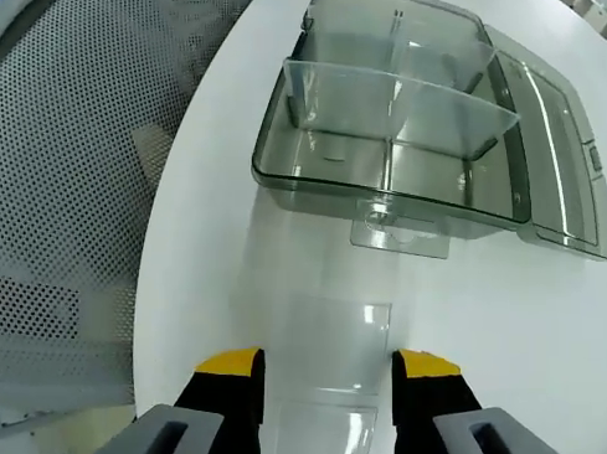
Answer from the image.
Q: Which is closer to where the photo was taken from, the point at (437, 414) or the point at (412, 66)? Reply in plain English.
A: In the depth comparison of the point at (437, 414) and the point at (412, 66), the closer one is the point at (437, 414).
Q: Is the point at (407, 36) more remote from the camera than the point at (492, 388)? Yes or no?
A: yes
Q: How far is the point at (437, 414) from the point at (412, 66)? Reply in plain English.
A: The Euclidean distance from the point at (437, 414) to the point at (412, 66) measures 20.4 cm.
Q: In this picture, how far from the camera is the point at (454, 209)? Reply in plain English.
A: The distance between the camera and the point at (454, 209) comes out to 8.3 cm.
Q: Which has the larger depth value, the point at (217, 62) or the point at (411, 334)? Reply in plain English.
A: In this photo, of the point at (217, 62) and the point at (411, 334), the more distant one is the point at (217, 62).
